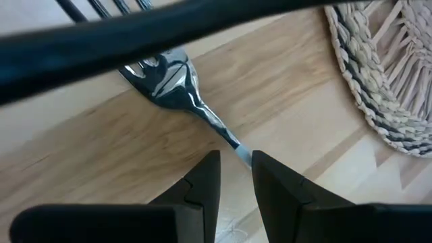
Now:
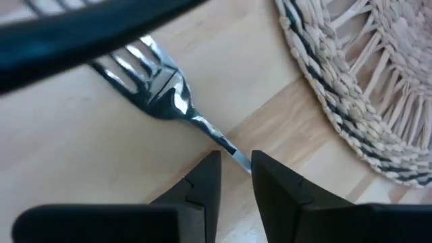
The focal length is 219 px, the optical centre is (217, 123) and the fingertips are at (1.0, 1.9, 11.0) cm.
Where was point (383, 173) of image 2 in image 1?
[376, 127]
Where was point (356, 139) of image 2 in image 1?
[358, 84]
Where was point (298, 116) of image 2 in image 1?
[306, 44]
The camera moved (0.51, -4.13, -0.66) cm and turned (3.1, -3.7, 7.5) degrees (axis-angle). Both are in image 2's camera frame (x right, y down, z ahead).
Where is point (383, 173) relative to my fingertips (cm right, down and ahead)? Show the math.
Same point in image 1: (376, 127)
Lens distortion: small
Without the rotation = (376, 127) rotated by (-3.1, 3.7, -7.5) degrees = (399, 117)
Shift in y = 117 - 173 = -56 px
Pixels from centre = 117 - 123 = -6 px
Depth = (focal length * move down - pixels from centre * move ahead) / shift = (219 * (-4.13) - (-6) * (-0.66)) / (-56) = (-904.47 - 3.96) / (-56) = -908.43 / (-56) = 16.2 cm
Right of the camera ~ 12.5 cm
Down from the camera ~ 3.7 cm
From the fingertips = (right, down, depth) - fingertips = (12.5, 3.7, 16.2) - (1.0, 1.9, 11.0) = (11.5, 1.8, 5.2) cm
Between the fingers? no
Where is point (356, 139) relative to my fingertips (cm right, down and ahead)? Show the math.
Same point in image 1: (358, 84)
Lens distortion: small
Without the rotation = (358, 84) rotated by (-3.1, 3.7, -7.5) degrees = (371, 75)
Shift in y = 75 - 139 = -64 px
Pixels from centre = 75 - 123 = -48 px
Depth = (focal length * move down - pixels from centre * move ahead) / shift = (219 * (-4.13) - (-48) * (-0.66)) / (-64) = (-904.47 - 31.68) / (-64) = -936.15 / (-64) = 14.6 cm
Right of the camera = (x - centre x) * depth / focal length = (356 - 217) * 14.6 / 219 = 9.3 cm
Down from the camera = (y - centre y) * depth / focal length = (139 - 123) * 14.6 / 219 = 1.1 cm
From the fingertips = (right, down, depth) - fingertips = (9.3, 1.1, 14.6) - (1.0, 1.9, 11.0) = (8.3, -0.8, 3.6) cm
Between the fingers? no
